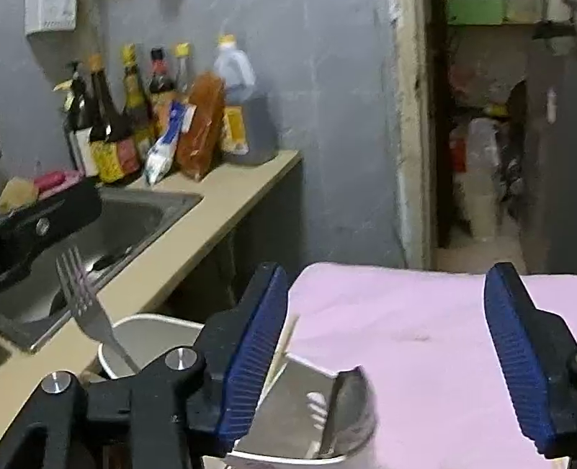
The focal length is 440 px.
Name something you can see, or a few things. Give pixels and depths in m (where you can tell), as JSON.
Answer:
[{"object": "caddy", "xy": [307, 453]}, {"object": "fork", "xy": [87, 313], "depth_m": 0.268}, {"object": "chopstick", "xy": [282, 352]}]

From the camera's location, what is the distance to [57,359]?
1.458ft

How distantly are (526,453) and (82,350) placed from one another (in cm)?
44.9

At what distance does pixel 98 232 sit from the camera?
34.29 inches

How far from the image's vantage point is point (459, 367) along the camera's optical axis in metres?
0.367

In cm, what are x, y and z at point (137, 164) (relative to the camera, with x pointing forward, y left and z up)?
(88.5, 32.1, 13.4)

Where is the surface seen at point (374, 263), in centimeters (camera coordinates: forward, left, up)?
(98.7, -19.1, -6.6)

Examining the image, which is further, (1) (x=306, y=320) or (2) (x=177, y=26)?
(2) (x=177, y=26)

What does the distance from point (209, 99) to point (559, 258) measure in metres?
1.098

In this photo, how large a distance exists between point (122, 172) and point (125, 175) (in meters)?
0.010

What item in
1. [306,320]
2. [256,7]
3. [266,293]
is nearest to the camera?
[266,293]

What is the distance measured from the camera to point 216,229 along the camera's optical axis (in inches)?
26.15

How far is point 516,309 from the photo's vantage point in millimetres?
92

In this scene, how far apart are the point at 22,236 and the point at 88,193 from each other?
0.166 feet

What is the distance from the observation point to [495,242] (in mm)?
1745

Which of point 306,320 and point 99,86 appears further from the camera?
point 99,86

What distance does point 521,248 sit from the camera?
1.642 meters

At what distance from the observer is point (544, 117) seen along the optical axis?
1.123m
